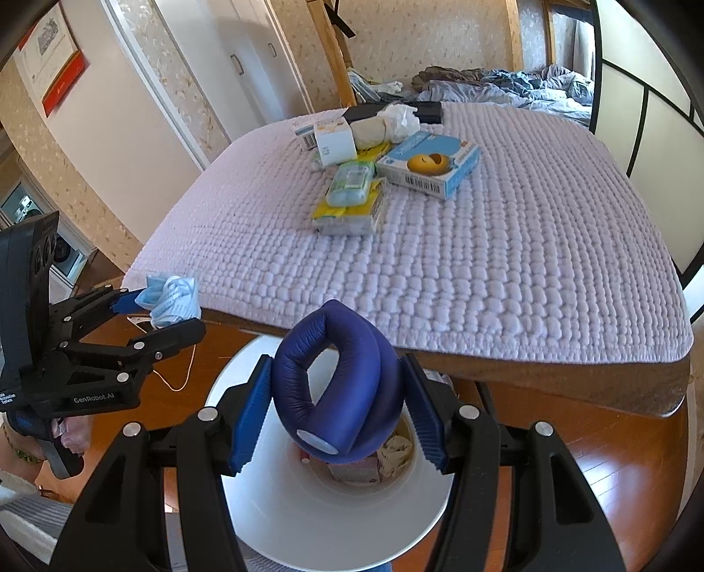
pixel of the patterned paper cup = Not in this picture
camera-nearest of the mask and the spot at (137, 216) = mask
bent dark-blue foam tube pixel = (335, 392)
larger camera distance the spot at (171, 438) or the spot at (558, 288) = spot at (558, 288)
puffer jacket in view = No
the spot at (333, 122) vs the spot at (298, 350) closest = spot at (298, 350)
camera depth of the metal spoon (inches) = Not in view
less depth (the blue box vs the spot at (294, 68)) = blue box
